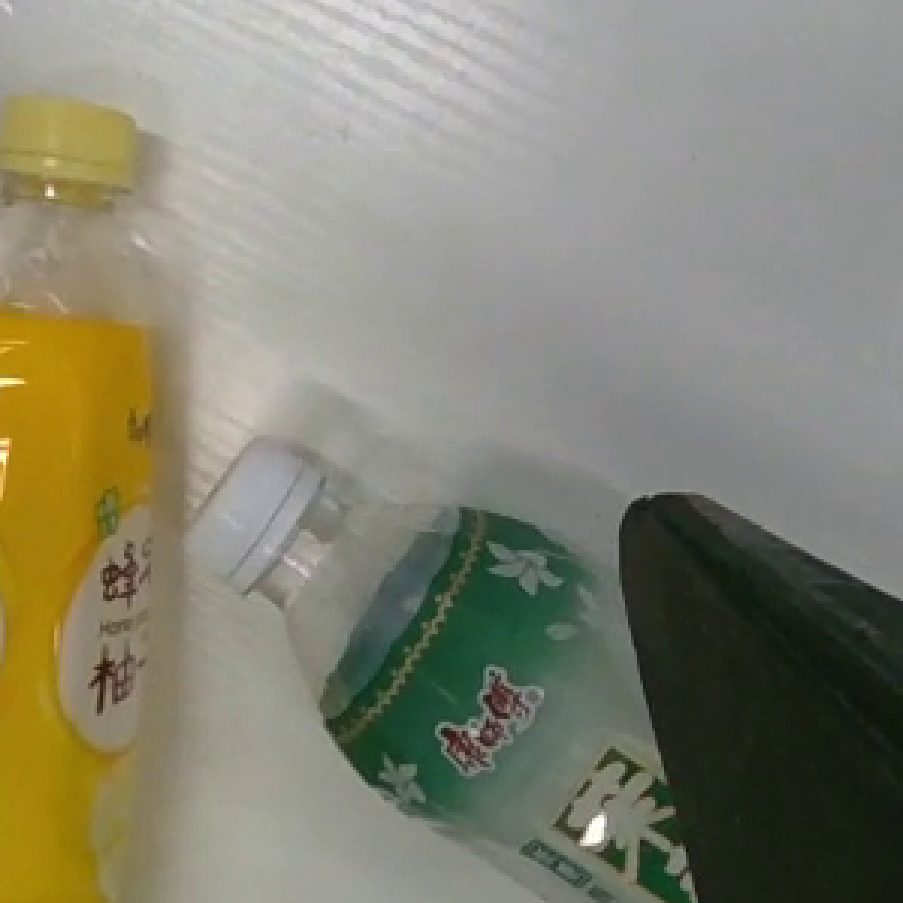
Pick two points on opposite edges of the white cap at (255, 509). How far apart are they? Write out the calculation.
Actual size ≈ 3.0 cm
Opposite edges: (214, 572), (295, 451)
Size in the image = √((295 - 214)² + (572 - 451)²) = 146 px
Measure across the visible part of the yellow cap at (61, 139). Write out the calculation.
Actual size ≈ 2.8 cm
Opposite edges: (0, 129), (134, 151)
Size in the image = √((134 - 0)² + (151 - 129)²) = 136 px
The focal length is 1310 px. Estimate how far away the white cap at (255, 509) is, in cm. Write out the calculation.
Distance = focal length · actual size / size in the image = 1310 · 3.0 / 146 = 26.9 cm
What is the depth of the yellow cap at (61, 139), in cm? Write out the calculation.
Distance = focal length · actual size / size in the image = 1310 · 2.8 / 136 = 27.0 cm
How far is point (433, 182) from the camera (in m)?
0.30
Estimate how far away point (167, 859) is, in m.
0.33
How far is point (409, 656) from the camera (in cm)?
24.9
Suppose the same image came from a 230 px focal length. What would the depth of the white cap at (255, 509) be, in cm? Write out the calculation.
Distance = focal length · actual size / size in the image = 230 · 3.0 / 146 = 4.7 cm
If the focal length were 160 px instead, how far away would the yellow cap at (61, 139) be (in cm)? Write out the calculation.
Distance = focal length · actual size / size in the image = 160 · 2.8 / 136 = 3.3 cm
